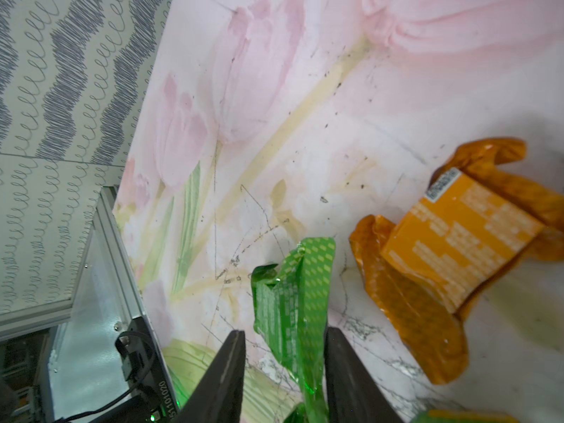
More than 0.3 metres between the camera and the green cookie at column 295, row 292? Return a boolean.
False
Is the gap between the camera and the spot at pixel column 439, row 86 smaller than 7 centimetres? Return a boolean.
False
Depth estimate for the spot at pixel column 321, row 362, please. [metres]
0.094 metres, roughly.
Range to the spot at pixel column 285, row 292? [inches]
Close to 4.5 inches.
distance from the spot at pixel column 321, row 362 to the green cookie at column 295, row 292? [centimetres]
Approximately 2.9 centimetres.
